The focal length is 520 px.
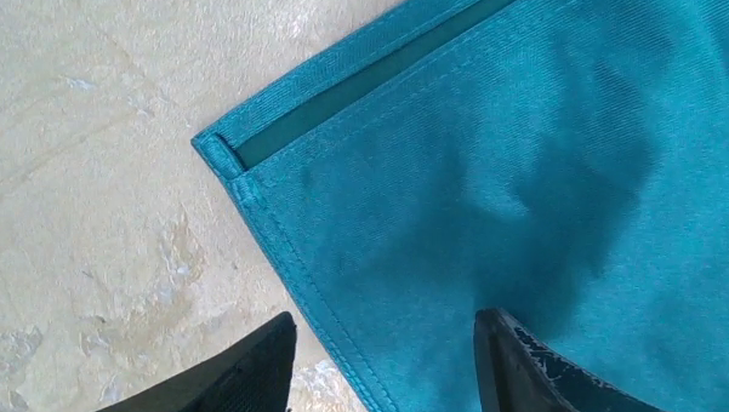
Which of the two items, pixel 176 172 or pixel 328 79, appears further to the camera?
pixel 176 172

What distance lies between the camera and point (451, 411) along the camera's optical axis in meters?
0.163

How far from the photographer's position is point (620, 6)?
117mm

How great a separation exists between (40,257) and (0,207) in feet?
0.065

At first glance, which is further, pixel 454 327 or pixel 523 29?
pixel 454 327

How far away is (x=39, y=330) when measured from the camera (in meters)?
0.199

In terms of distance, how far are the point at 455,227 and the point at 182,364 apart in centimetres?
11.1

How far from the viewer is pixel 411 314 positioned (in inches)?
6.15

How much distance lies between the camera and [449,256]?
0.147 metres

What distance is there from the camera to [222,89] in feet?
0.490

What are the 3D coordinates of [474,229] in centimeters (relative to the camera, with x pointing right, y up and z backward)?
(3.1, -0.7, -14.3)

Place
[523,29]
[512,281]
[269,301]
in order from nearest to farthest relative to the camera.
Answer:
[523,29] < [512,281] < [269,301]

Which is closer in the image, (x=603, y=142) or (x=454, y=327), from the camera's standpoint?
(x=603, y=142)

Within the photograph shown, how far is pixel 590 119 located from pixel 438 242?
5.2 cm

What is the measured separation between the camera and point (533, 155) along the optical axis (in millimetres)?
132

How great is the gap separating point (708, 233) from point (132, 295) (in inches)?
7.00

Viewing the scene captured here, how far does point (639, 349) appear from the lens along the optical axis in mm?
141

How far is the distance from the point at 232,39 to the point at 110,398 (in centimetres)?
14.4

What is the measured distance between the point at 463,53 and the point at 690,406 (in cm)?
12.1

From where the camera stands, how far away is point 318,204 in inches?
6.01

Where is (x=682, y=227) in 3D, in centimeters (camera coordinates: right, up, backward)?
(8.3, -0.5, -12.8)

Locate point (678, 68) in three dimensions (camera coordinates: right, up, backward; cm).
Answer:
(7.5, 3.3, -11.8)

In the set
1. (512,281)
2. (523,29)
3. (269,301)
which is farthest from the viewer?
(269,301)
